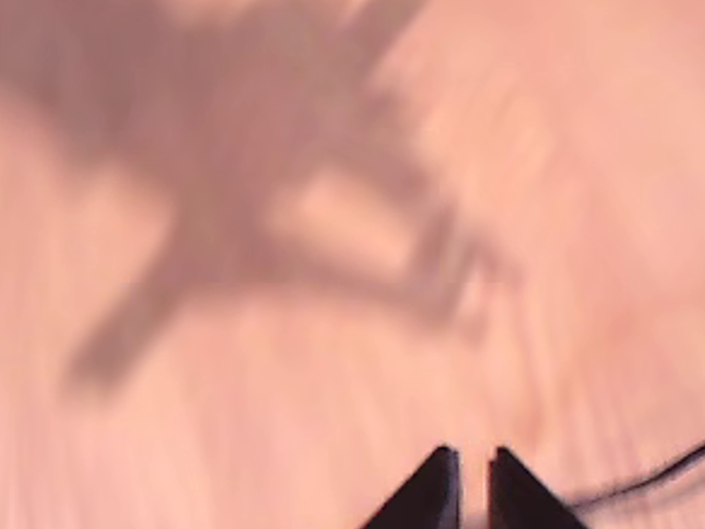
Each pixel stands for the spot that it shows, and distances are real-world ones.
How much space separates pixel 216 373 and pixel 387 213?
0.084m

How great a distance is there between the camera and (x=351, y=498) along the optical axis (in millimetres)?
358

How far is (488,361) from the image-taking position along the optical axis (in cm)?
37.6

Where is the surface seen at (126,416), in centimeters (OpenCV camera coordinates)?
(-7.4, 5.0, 37.2)

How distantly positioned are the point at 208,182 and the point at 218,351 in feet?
0.216

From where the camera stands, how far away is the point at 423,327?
1.251ft

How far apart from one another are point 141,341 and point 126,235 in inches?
1.62

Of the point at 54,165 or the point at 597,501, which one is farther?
the point at 54,165

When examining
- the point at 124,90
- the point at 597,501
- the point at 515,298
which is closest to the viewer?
the point at 597,501

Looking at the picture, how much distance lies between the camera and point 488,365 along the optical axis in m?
0.375

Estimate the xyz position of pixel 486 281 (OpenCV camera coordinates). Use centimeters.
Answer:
(4.8, 0.6, 38.7)

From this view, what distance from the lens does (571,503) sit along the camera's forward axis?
354mm

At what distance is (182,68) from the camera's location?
42.7 centimetres

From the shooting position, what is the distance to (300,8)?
437 millimetres

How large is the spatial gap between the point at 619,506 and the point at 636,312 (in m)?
0.069

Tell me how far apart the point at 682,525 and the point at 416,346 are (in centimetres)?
10.5

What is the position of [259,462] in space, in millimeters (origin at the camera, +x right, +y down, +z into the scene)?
(-30, 65, 364)

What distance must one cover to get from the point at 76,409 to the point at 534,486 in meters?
0.280

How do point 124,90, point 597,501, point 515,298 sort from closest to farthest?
1. point 597,501
2. point 515,298
3. point 124,90

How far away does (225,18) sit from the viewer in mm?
437

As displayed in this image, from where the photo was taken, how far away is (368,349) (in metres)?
0.379

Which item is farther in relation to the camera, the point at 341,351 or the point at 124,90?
the point at 124,90
